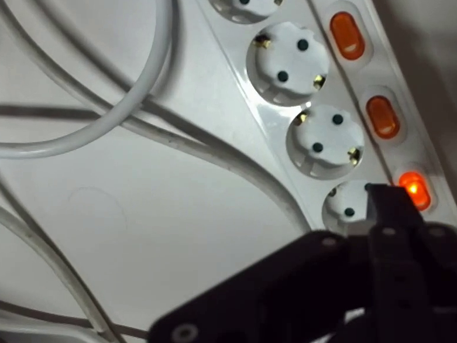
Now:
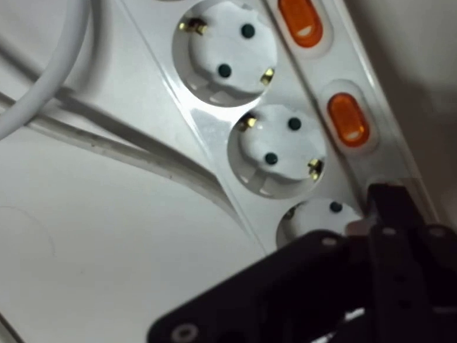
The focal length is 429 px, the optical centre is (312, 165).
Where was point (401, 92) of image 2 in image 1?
[424, 94]
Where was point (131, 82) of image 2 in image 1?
[201, 85]
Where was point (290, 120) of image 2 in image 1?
[334, 116]
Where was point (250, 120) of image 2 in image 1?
[302, 116]
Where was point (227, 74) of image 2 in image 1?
[284, 79]
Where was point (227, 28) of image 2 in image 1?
[286, 43]
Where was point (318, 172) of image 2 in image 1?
[357, 158]
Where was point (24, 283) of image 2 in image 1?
[102, 253]
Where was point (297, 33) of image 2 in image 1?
[344, 48]
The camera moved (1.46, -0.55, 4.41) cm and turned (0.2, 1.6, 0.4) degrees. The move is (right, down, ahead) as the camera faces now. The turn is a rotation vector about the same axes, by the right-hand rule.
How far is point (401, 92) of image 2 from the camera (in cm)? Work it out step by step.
Match in image 1: (424, 94)
Lens distortion: small
Without the rotation = (424, 94) rotated by (-0.2, -1.6, -0.4) degrees = (411, 95)
Parallax in x = 411 - 401 = 10 px
Pixels from centre = 411 - 312 = 99 px
Depth = (focal length * move right - pixels from centre * move ahead) / parallax = (429 * 1.46 - 99 * 4.41) / 10 = (626.34 - 436.59) / 10 = 189.75 / 10 = 19.0 cm
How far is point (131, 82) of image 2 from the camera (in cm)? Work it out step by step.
Match in image 1: (201, 85)
Lens distortion: small
Without the rotation = (201, 85) rotated by (-0.2, -1.6, -0.4) degrees = (188, 87)
Parallax in x = 188 - 131 = 57 px
Pixels from centre = 188 - 312 = -124 px
Depth = (focal length * move right - pixels from centre * move ahead) / parallax = (429 * 1.46 - (-124) * 4.41) / 57 = (626.34 - (-546.84)) / 57 = 1173.18 / 57 = 20.6 cm
